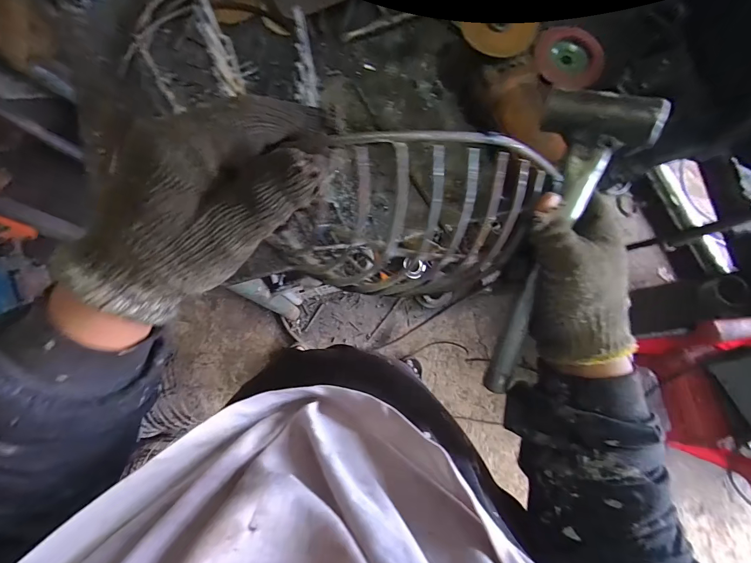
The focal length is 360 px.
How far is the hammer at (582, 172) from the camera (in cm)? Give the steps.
Edges: (655, 97), (483, 384)
Real size across the line of sight ~ 26.1 cm
Size in the image = sqrt((655 - 483)**2 + (384 - 97)**2) = 335 px
Distance = focal length * real size / size in the image = 360 * 26.1 / 335 = 28.0 cm
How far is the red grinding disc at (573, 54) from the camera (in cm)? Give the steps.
Edges: (532, 58), (605, 58)
Real size across the line of sight ~ 9.8 cm
Size in the image = 605 - 532 = 73 px
Distance = focal length * real size / size in the image = 360 * 9.8 / 73 = 48.3 cm
